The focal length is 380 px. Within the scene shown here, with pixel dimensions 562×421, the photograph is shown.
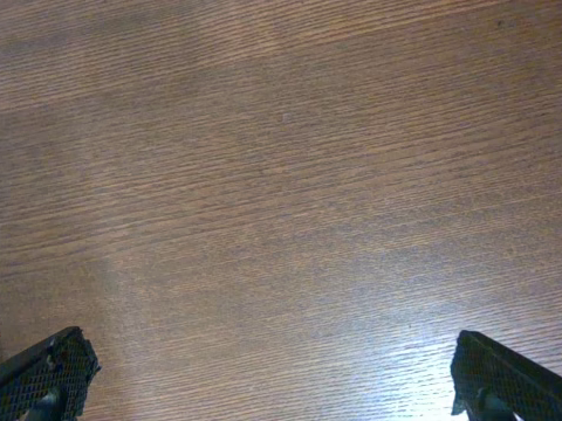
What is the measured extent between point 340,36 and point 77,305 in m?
0.26

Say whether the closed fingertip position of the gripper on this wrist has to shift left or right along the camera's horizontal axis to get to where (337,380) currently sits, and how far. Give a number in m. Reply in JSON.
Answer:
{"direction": "right", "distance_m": 0.041}

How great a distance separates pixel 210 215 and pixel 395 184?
0.12m

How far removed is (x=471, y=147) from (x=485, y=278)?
86mm

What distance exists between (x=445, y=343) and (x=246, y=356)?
0.13 metres

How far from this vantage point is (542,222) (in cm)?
24.9

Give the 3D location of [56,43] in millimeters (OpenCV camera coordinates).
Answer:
(-158, -118, 260)

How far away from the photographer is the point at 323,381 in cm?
25.2

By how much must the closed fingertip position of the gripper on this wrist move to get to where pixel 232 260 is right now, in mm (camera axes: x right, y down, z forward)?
(-30, -1, 160)

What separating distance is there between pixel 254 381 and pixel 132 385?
0.08m

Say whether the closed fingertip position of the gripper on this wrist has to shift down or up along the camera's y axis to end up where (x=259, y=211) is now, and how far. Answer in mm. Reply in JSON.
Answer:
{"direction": "up", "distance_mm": 34}

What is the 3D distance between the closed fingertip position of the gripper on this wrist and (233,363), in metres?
0.18

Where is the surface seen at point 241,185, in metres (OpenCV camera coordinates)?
(-0.026, -0.017, 0.255)

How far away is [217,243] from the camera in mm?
256

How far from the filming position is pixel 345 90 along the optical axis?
0.25m

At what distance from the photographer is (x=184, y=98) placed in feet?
0.84

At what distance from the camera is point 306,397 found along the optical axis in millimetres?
253

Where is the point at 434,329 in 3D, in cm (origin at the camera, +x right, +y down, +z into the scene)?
(10.0, 7.8, 25.0)

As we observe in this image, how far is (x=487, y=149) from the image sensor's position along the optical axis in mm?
250

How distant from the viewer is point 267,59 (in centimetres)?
25.6

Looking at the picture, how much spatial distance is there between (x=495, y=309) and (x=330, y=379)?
0.12 metres

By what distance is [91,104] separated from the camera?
0.850 feet
